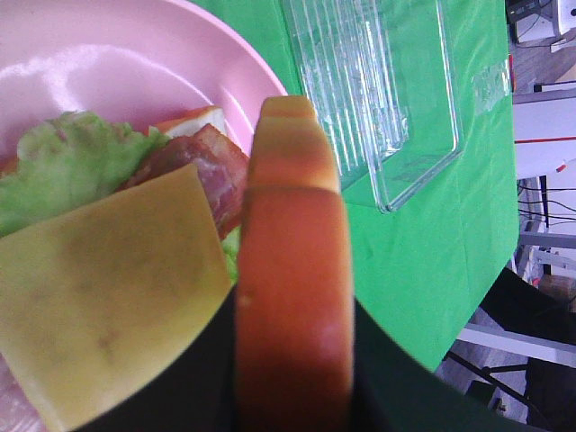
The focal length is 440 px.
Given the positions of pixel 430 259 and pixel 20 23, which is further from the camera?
pixel 430 259

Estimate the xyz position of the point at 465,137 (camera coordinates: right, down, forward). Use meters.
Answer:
(0.196, -0.065, 0.487)

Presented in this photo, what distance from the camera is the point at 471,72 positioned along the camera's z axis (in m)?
0.493

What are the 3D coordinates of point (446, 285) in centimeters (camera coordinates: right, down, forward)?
(16.7, 9.3, 46.4)

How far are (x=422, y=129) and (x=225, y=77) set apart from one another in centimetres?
21.1

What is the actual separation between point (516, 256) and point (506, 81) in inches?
96.05

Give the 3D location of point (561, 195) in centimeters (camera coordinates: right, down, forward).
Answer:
(171.8, -0.4, 280.5)

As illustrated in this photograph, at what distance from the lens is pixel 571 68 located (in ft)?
11.564

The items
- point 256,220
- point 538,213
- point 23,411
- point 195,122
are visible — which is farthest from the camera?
point 538,213

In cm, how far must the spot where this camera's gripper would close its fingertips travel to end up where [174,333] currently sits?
7.0

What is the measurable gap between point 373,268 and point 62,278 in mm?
254

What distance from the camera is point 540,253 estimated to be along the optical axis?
283.4 cm

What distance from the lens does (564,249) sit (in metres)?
2.769

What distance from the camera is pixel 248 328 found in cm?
6.7

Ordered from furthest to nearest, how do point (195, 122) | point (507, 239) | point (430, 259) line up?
point (507, 239) > point (430, 259) > point (195, 122)

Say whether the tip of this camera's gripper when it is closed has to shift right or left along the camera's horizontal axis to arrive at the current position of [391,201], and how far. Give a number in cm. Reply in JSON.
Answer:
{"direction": "right", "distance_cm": 6.7}

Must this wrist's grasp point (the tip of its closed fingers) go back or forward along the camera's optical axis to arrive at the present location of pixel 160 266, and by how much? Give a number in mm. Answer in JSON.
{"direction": "forward", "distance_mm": 48}

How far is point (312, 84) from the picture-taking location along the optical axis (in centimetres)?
29.0

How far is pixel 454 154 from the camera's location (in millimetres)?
349

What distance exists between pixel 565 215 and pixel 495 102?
2715 mm

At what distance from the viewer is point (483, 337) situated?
1.716 meters

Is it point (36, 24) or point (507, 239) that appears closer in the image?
point (36, 24)

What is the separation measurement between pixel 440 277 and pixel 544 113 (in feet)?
4.188

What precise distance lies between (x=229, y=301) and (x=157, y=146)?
9.2 cm

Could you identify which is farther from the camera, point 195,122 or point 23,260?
point 195,122

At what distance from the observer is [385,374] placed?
0.074 meters

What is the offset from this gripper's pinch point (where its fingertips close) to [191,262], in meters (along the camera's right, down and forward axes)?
(-0.038, -0.005, 0.057)
